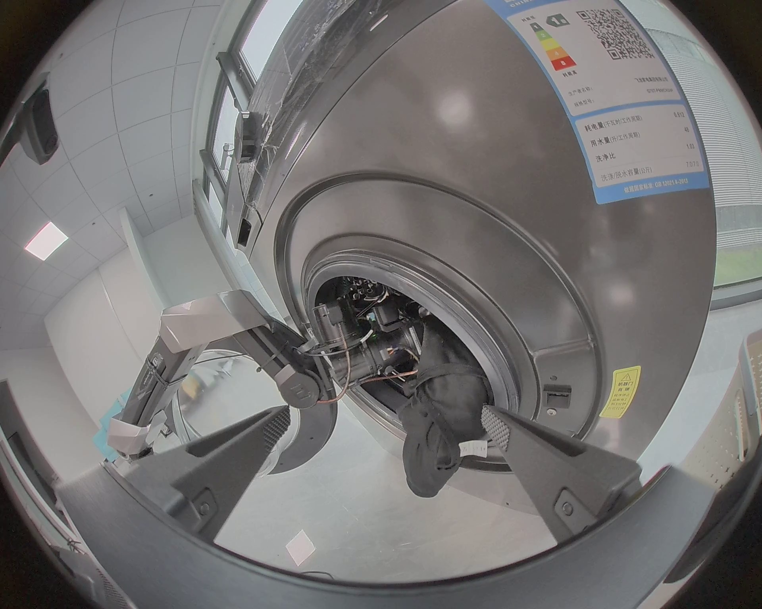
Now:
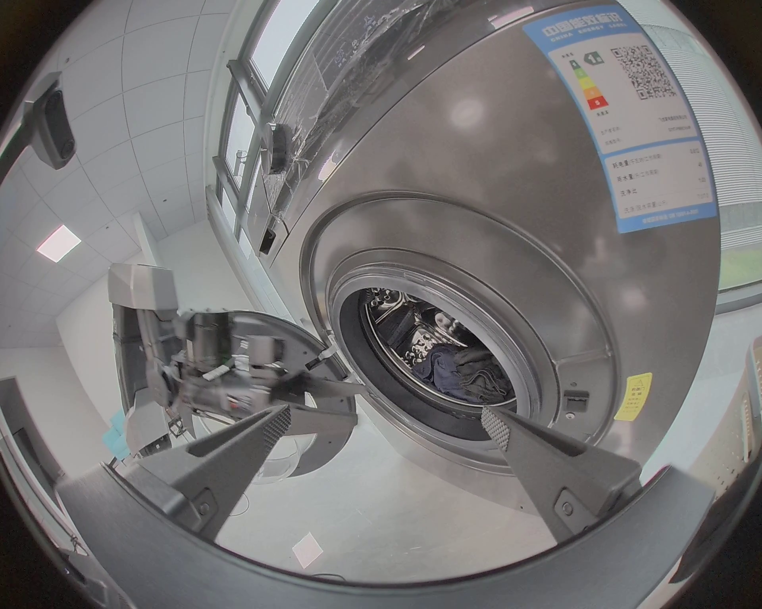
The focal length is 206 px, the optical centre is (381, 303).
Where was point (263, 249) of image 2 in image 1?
[241, 240]
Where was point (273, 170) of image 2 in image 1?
[244, 158]
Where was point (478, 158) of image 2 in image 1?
[444, 132]
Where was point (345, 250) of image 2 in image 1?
[315, 237]
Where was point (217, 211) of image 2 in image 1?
[204, 205]
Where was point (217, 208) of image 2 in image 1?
[204, 202]
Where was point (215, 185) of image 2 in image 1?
[202, 179]
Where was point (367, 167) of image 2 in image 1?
[334, 149]
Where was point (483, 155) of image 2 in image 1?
[450, 129]
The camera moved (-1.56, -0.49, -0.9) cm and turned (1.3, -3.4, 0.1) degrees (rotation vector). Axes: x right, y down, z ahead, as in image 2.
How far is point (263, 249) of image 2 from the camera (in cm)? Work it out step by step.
Same point in image 1: (241, 240)
Lens distortion: too large to triangulate
Depth ≈ 37.1 cm
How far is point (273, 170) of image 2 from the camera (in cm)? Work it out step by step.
Same point in image 1: (244, 158)
Lens distortion: too large to triangulate
Depth ≈ 18.7 cm
